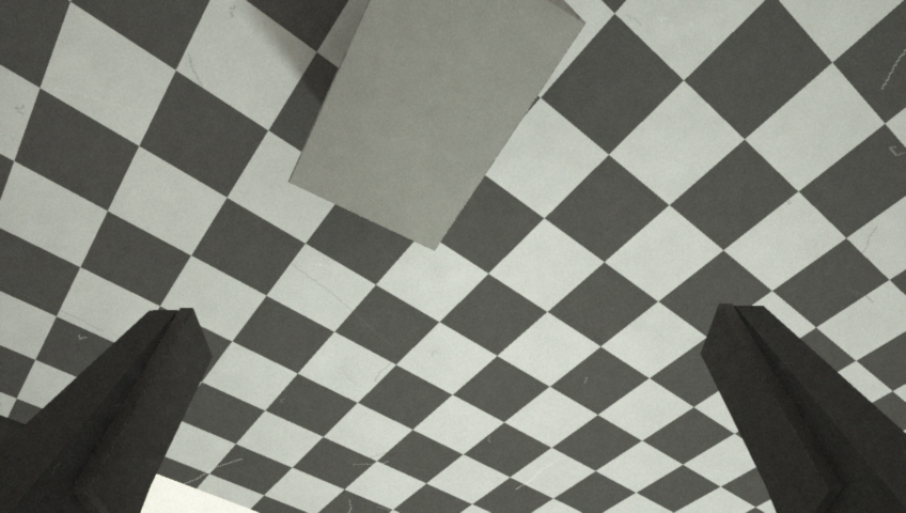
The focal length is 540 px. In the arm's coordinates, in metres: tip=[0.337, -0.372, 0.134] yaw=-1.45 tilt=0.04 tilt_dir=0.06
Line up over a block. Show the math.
Block: pixel (430, 106)
Going straight down, the gripper lands at: (454, 162)
Gap right in the picture ≈ -0.006 m
Gap up in the picture ≈ 0.015 m
Picture right, in the arm's axes = (cos(yaw), sin(yaw)) = (cos(-1.45), sin(-1.45)) = (0.121, -0.993)
Picture up, in the arm's axes = (-sin(yaw), cos(yaw)) = (0.993, 0.121)
Move = gap right × picture right + gap up × picture up = -0.006 × (0.121, -0.993) + 0.015 × (0.993, 0.121) = (0.014, 0.008) m
Goal = tip + move = (0.337, -0.372) + (0.014, 0.008) = (0.351, -0.364) m
Length of the move = √(0.014² + 0.008²) = 0.016 m
Lined up to begin with (within 0.02 m)? 0.016 < 0.02, so yes
